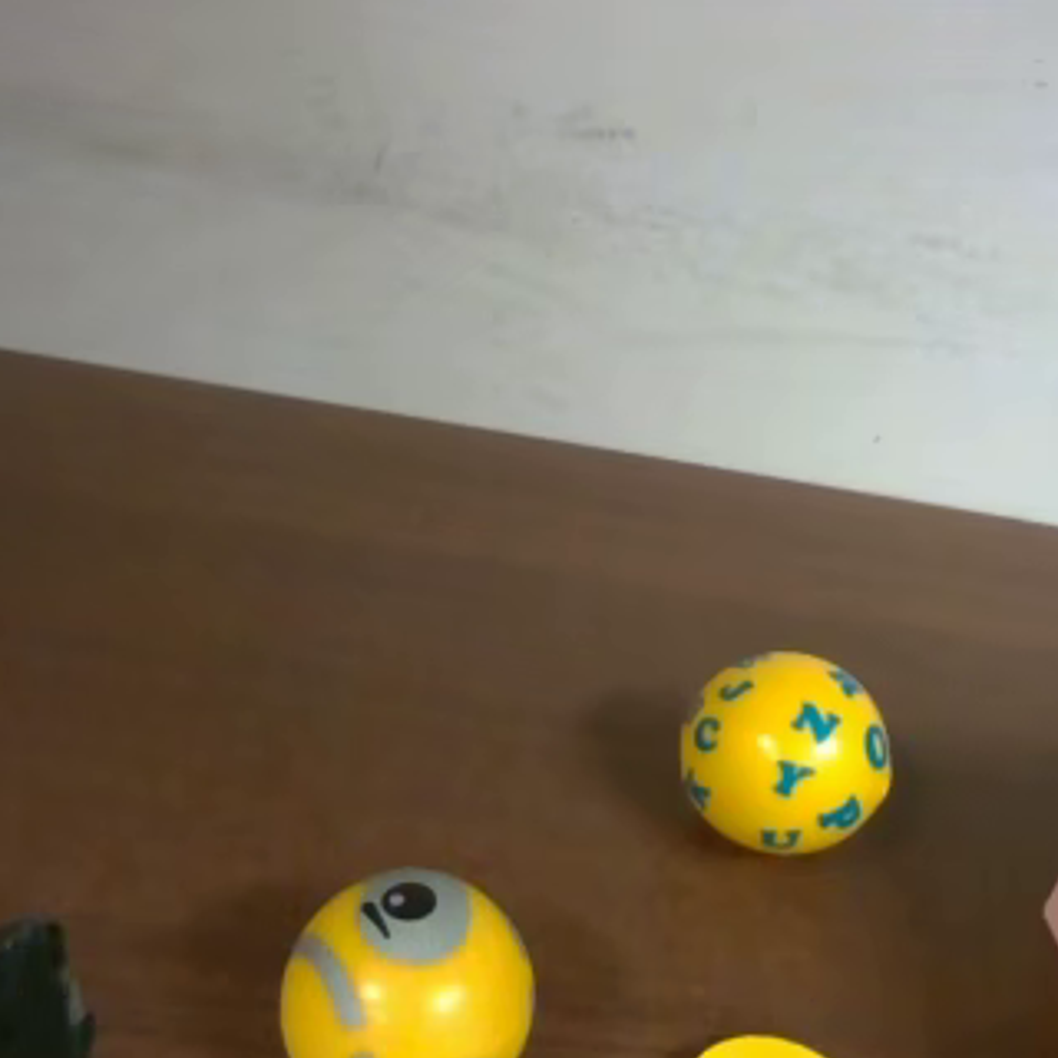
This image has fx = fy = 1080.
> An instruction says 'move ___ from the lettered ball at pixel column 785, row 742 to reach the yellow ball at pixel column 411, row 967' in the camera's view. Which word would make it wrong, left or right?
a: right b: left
a
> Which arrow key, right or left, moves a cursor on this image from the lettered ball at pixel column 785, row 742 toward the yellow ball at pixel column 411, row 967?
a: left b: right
a
